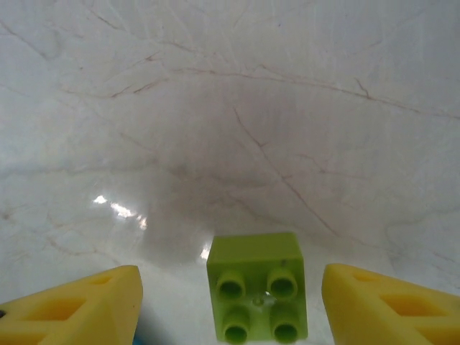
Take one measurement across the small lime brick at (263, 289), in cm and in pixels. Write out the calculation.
Physical size: about 3.1 cm
Edge pixels: (210, 292), (304, 287)
Apparent size = sqrt((304 - 210)^2 + (292 - 287)^2) = 94 px
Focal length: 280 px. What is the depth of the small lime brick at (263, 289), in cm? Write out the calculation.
Distance from the camera = focal length * physical size / apparent size = 280 * 3.1 / 94 = 9.2 cm
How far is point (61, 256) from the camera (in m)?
0.119
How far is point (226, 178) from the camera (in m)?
0.105
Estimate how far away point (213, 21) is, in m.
0.094
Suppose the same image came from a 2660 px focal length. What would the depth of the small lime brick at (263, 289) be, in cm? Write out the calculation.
Distance from the camera = focal length * physical size / apparent size = 2660 * 3.1 / 94 = 87.7 cm
